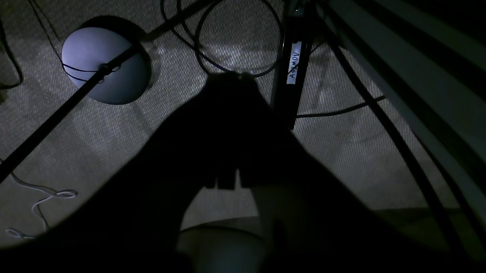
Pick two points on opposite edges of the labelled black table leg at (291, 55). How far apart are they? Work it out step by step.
Actual size ~ 6.4 cm
Edges: (280, 54), (309, 58)
Apparent size = sqrt((309 - 280)**2 + (58 - 54)**2) = 29 px
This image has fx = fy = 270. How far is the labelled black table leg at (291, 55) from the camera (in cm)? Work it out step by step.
Distance from the camera = focal length * actual size / apparent size = 270 * 6.4 / 29 = 59.6 cm
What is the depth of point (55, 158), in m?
0.989
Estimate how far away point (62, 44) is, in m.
0.723
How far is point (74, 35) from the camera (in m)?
0.684
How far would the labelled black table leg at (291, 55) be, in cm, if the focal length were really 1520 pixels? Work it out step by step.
Distance from the camera = focal length * actual size / apparent size = 1520 * 6.4 / 29 = 335.4 cm
